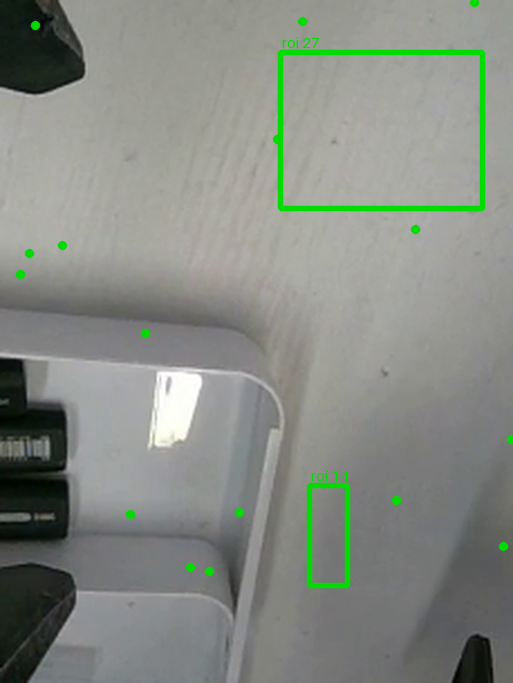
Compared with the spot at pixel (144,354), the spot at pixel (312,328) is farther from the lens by 4.3 centimetres.
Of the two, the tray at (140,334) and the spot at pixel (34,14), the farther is the tray at (140,334).
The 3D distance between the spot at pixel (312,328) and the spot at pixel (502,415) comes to 8.3 centimetres.
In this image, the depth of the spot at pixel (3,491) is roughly 31.8 centimetres.
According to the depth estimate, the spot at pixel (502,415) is 34.5 centimetres from the camera.
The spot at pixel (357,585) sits 36.6 centimetres from the camera.
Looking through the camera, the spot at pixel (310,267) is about 31.6 centimetres away.
